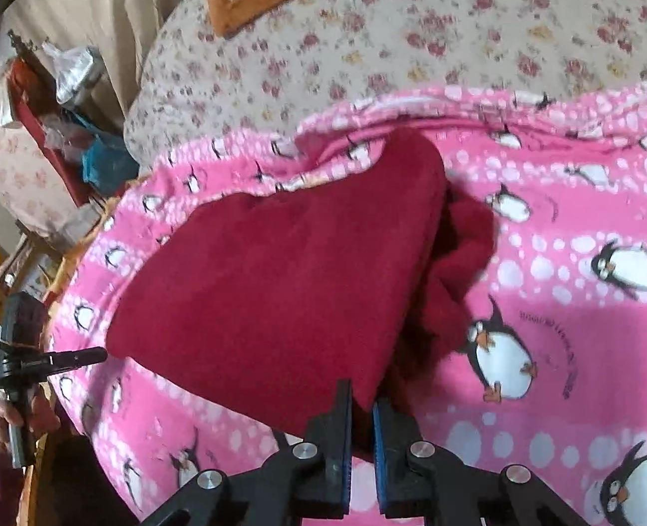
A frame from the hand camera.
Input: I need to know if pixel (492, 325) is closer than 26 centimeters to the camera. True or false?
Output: true
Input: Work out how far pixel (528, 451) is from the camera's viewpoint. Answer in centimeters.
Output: The depth is 9.5 centimeters.
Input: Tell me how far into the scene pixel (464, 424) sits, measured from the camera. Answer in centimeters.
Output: 11.9 centimeters, roughly.
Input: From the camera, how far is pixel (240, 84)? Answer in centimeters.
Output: Depth: 50.3 centimeters.
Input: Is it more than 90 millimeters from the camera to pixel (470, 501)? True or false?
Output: false
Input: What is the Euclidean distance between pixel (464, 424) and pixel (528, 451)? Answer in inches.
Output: Just about 1.4 inches.
